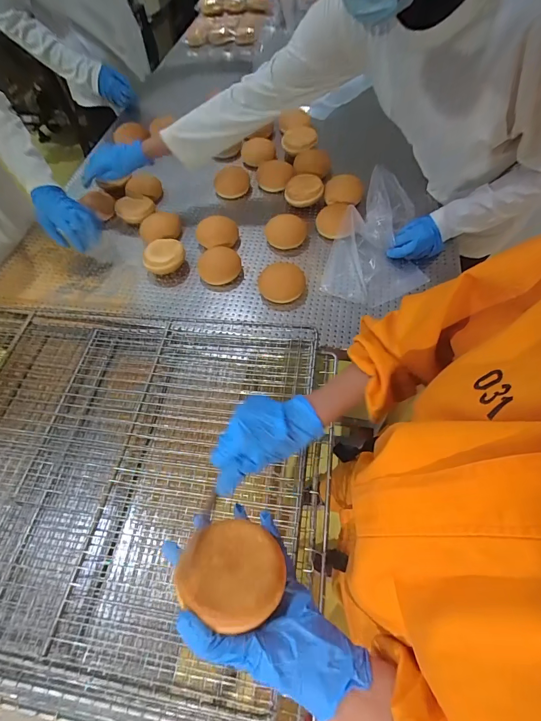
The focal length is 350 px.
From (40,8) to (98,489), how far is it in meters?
1.512

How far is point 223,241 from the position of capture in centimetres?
82.2

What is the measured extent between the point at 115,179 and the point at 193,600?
3.224 feet

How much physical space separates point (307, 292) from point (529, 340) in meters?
0.535

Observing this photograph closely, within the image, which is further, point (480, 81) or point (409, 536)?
point (480, 81)

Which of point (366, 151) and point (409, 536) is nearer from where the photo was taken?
point (409, 536)

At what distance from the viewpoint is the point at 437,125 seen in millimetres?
692

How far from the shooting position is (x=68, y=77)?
1206mm

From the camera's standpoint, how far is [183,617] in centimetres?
28.9

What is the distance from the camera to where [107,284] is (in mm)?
821

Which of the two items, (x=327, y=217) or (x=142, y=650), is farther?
(x=327, y=217)

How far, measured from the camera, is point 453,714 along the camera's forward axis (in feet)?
0.711

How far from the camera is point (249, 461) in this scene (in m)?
0.383

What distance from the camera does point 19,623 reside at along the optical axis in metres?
0.462

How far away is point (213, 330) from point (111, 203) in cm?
51.4

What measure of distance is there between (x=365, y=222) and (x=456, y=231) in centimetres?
19.3

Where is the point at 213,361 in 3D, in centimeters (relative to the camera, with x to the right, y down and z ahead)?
(-10.8, 0.1, 66.6)

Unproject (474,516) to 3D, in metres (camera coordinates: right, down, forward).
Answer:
(0.122, 0.093, 0.211)

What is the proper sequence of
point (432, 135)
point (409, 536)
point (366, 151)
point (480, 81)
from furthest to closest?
point (366, 151), point (432, 135), point (480, 81), point (409, 536)

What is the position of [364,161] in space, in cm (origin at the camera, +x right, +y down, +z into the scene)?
(29.7, -62.6, 111.4)

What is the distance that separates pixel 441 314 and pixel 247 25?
1770 mm

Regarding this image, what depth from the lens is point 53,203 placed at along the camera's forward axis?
2.548 feet

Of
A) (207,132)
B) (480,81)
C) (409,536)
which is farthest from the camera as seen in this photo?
(207,132)
